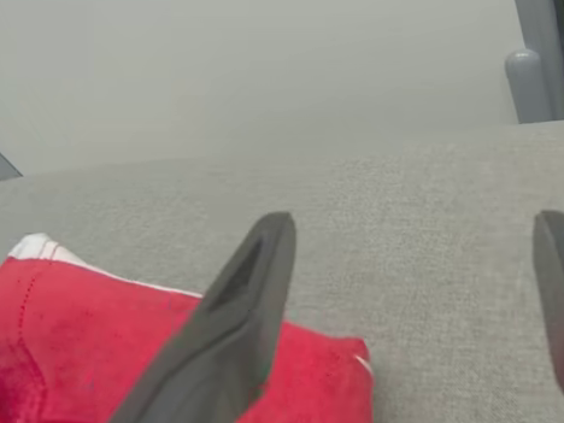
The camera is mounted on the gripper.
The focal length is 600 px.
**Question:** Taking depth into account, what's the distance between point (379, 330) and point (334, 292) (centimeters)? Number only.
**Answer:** 3.5

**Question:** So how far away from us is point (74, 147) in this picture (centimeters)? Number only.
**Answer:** 108.1

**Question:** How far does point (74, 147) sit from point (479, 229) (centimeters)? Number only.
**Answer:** 92.9

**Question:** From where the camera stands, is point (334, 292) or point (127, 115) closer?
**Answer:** point (334, 292)

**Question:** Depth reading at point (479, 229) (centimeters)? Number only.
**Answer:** 26.8

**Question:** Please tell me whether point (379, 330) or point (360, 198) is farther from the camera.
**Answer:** point (360, 198)

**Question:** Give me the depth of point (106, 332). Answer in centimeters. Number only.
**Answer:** 21.8

